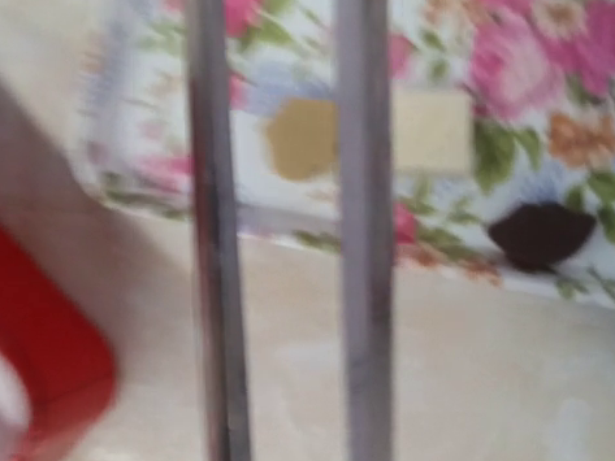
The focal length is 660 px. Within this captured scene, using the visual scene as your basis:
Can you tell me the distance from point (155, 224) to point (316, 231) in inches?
2.22

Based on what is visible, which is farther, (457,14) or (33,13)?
(33,13)

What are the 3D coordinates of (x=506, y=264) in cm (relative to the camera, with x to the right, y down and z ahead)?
(6.0, 1.0, 19.6)

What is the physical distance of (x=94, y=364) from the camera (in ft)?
0.664

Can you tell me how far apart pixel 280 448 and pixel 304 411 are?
0.016 metres

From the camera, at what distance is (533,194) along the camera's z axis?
0.662 feet

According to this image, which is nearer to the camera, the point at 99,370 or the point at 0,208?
the point at 99,370

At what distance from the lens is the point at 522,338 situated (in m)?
0.205

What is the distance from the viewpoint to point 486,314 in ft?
0.677

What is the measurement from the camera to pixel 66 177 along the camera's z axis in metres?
0.223

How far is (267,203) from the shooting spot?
0.694 ft

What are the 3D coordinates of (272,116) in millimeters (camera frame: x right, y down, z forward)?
(-11, -37, 211)

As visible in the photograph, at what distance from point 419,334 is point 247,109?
9.1 cm

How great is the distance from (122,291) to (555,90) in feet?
0.514

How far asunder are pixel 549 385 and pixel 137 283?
140 mm

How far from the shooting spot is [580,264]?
200mm

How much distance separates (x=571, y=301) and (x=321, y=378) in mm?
84

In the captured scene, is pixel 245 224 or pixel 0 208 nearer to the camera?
pixel 245 224

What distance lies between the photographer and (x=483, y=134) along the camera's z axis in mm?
203

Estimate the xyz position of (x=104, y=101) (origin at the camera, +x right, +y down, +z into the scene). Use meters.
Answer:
(-0.066, -0.042, 0.211)

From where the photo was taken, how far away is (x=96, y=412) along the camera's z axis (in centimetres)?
20.6
